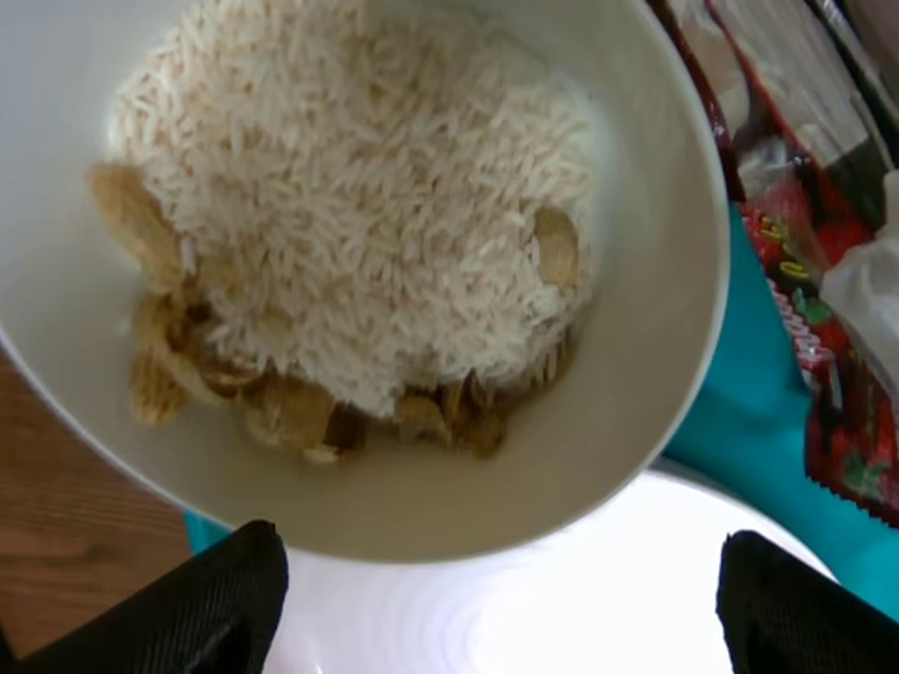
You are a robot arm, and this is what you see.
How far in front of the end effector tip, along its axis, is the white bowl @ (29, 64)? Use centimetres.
2.6
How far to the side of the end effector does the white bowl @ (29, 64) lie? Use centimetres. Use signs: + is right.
-6.9
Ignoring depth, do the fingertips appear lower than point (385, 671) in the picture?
no
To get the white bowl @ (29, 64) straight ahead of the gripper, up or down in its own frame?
up
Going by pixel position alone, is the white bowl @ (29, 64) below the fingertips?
no
